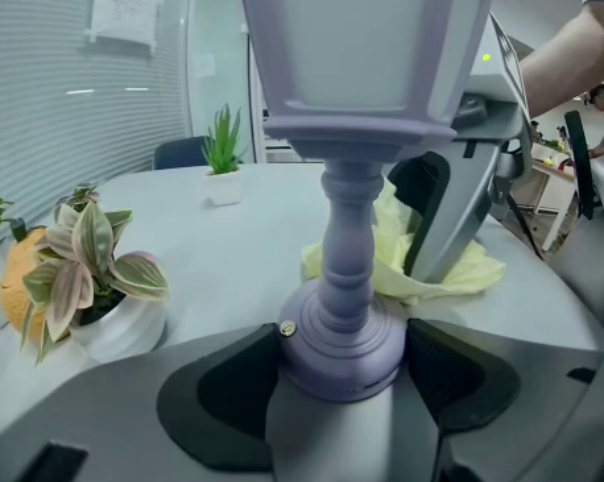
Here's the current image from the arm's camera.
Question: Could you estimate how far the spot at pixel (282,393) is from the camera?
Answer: It's 3.3 inches away.

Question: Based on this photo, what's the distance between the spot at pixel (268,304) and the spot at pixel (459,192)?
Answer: It's about 5.6 inches.

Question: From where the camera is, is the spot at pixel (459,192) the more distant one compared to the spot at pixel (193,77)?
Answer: no

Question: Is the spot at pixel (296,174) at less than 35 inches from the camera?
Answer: yes

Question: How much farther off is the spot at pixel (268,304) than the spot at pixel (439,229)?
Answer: The spot at pixel (268,304) sits 1.8 inches further back.

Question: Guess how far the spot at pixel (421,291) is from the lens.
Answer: It's about 3.7 inches away.

